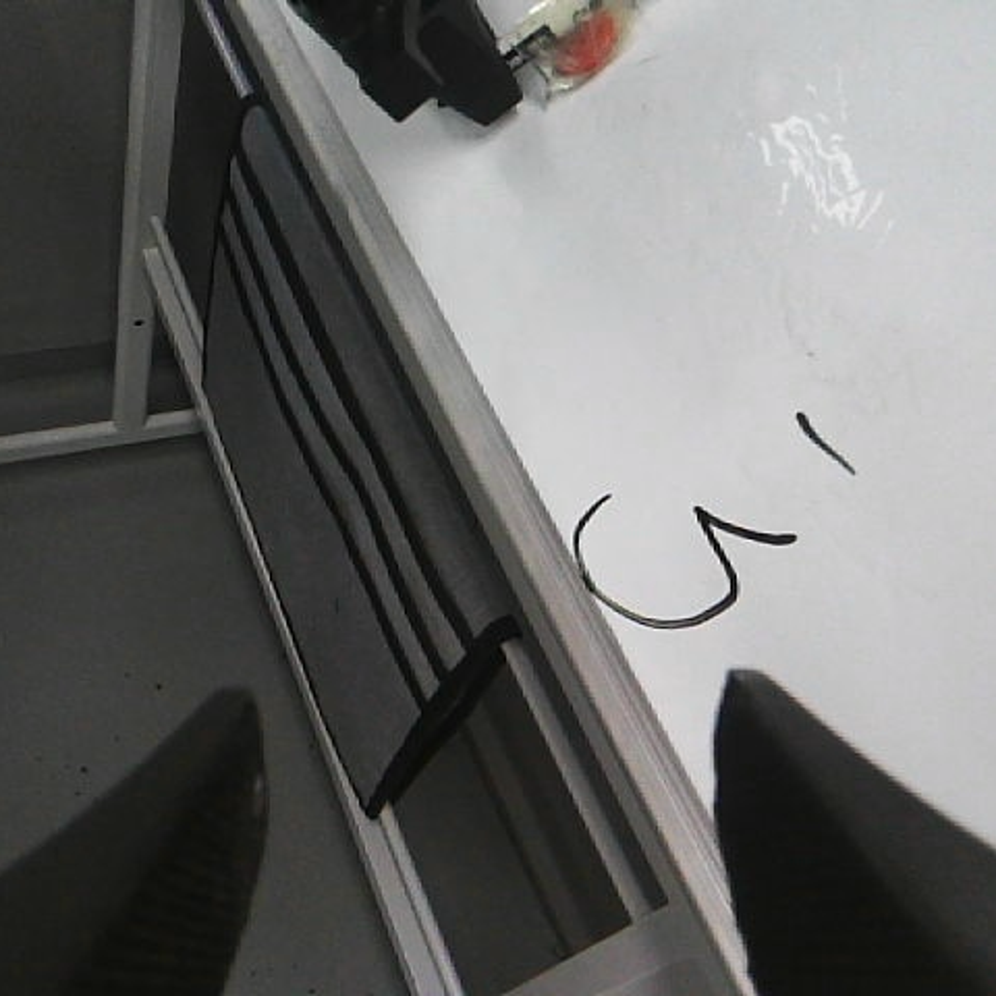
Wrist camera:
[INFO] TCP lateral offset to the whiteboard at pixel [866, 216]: 124 mm right.
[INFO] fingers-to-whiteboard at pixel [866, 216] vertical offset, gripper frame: 33 mm up.
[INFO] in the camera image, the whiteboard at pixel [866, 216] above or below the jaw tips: Above.
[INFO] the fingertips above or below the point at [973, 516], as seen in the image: Below.
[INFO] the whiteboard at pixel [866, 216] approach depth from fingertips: 245 mm.
